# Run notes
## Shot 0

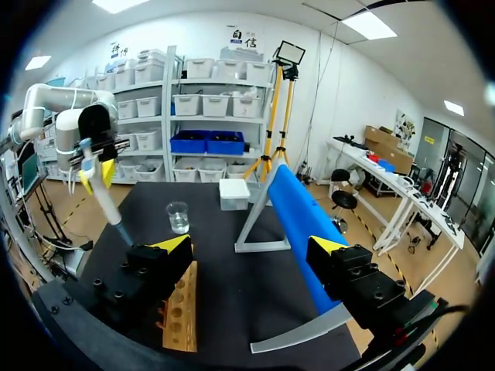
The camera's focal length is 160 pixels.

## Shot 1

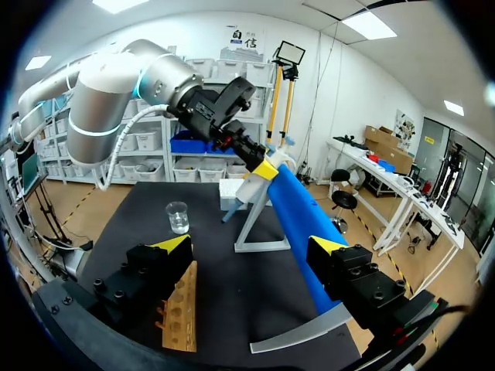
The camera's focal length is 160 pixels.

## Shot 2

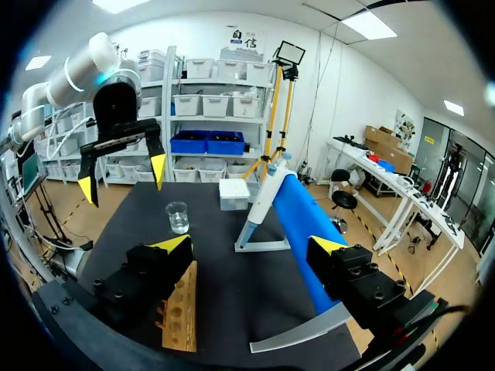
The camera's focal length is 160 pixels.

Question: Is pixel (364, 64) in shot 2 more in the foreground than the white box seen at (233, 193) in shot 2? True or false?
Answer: False.

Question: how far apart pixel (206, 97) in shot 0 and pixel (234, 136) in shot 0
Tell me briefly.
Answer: Around 0.76 meters.

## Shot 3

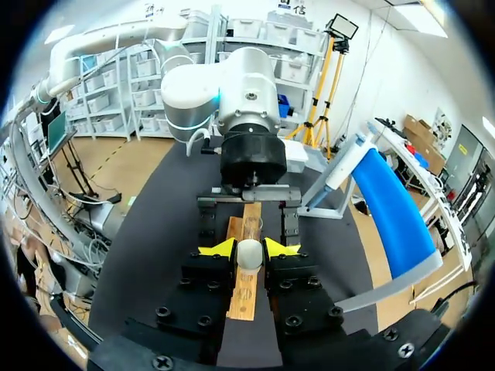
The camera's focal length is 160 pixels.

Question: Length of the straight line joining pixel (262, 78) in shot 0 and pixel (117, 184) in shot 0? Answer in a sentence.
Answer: It's about 2.48 meters.

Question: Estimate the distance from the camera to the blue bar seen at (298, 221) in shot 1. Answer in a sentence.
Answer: The camera is 0.21 meters from the blue bar seen at (298, 221) in shot 1.

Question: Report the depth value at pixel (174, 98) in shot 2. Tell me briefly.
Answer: Approximately 1.57 meters.

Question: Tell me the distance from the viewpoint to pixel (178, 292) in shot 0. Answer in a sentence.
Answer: It's roughly 0.22 meters from the lens.

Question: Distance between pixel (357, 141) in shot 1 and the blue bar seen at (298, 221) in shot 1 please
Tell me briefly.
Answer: Roughly 3.28 meters.

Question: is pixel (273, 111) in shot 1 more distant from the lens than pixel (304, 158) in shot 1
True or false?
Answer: False.

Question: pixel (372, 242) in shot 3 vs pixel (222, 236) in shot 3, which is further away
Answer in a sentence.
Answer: Pixel (372, 242) in shot 3 sits farther back.

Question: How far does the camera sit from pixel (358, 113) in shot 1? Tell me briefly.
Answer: Depth: 2.38 meters.

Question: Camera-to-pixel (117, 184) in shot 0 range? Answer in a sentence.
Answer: The camera is 1.88 meters from pixel (117, 184) in shot 0.

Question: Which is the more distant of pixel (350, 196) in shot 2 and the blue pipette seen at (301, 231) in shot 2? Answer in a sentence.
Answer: Pixel (350, 196) in shot 2 is the more distant one.

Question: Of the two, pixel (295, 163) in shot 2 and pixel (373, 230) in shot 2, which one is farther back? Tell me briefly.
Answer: Pixel (295, 163) in shot 2.

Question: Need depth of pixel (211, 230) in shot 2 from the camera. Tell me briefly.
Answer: 0.50 meters or so.

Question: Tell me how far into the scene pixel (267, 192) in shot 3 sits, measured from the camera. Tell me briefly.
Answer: Roughly 0.20 meters.

